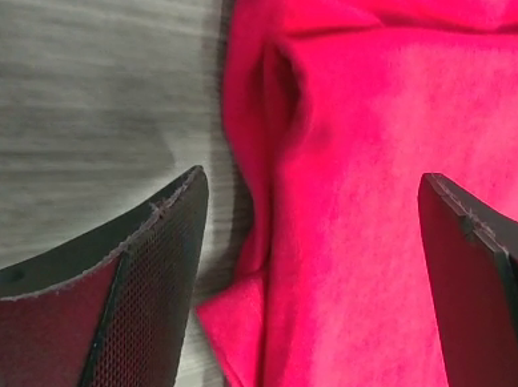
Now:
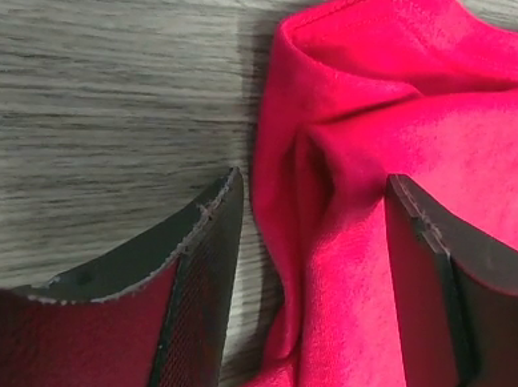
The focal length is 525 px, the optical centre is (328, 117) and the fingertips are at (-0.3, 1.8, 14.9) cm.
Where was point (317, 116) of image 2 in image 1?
[285, 29]
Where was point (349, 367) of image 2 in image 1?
[317, 278]
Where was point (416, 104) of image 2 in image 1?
[380, 32]
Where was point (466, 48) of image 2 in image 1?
out of view
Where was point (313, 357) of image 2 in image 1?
[281, 266]
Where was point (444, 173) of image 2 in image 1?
[408, 103]
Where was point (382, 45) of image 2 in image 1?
out of view
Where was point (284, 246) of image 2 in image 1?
[253, 159]
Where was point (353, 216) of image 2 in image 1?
[322, 132]
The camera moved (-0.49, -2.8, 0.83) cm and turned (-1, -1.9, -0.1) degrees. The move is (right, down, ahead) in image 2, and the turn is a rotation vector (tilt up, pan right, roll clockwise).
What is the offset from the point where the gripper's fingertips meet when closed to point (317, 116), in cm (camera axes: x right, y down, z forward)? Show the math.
Same point in image 1: (285, 29)
Lens distortion: small
Corrected for the turn = (285, 29) rotated by (1, 1.9, 0.1) degrees = (303, 20)
Shift in y = 20 - 116 = -96 px
Pixels from centre = 20 - 117 = -97 px
Depth = (focal length × move down - pixels from centre × move ahead) / shift = (525 × (-2.8) - (-97) × 0.83) / (-96) = (-1470 - (-80.51)) / (-96) = -1389.49 / (-96) = 14.5 cm
Right of the camera = (x - centre x) × depth / focal length = (317 - 328) × 14.5 / 525 = -0.3 cm
Down from the camera = (y - centre y) × depth / focal length = (116 - 117) × 14.5 / 525 = 0.0 cm
From the fingertips = (right, down, depth) - fingertips = (-0.3, 0.0, 14.5) - (-0.3, 1.8, 14.9) = (0.0, -1.8, -0.4) cm
Would closing now pinch that exact spot? maybe
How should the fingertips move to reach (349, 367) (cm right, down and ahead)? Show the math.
Same point in image 1: (317, 278)
Lens distortion: small
Corrected for the turn = (317, 278) rotated by (1, 1.9, 0.1) degrees = (334, 268)
Shift in y = 268 - 367 = -99 px
Pixels from centre = 268 - 117 = 151 px
Depth = (focal length × move down - pixels from centre × move ahead) / shift = (525 × (-2.8) - 151 × 0.83) / (-99) = (-1470 - 125.33) / (-99) = -1595.33 / (-99) = 16.1 cm
Right of the camera = (x - centre x) × depth / focal length = (349 - 328) × 16.1 / 525 = 0.6 cm
Down from the camera = (y - centre y) × depth / focal length = (367 - 117) × 16.1 / 525 = 7.7 cm
From the fingertips = (right, down, depth) - fingertips = (0.6, 7.7, 16.1) - (-0.3, 1.8, 14.9) = (0.9, 5.9, 1.2) cm
Would closing now pinch that exact spot? no
